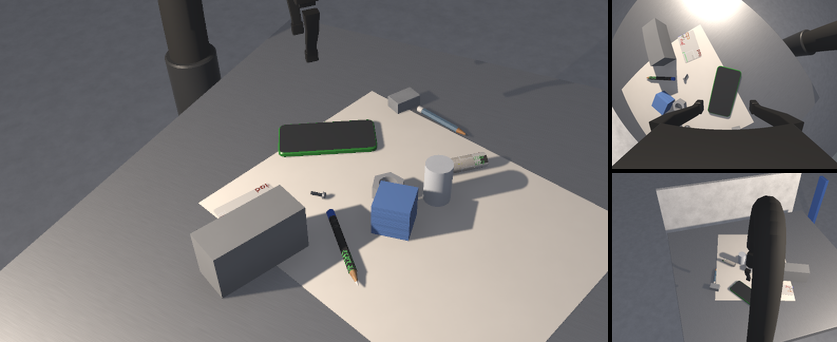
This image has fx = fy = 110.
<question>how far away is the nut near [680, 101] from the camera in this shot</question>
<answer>About 295 mm.</answer>
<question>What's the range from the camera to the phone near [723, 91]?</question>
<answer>About 298 mm.</answer>
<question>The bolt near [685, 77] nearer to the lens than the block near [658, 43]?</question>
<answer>No.</answer>
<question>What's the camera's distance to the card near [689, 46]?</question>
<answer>About 286 mm.</answer>
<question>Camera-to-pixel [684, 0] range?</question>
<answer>About 259 mm.</answer>
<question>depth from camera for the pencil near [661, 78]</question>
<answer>About 295 mm.</answer>
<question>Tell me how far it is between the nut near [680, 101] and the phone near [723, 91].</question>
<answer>About 133 mm.</answer>
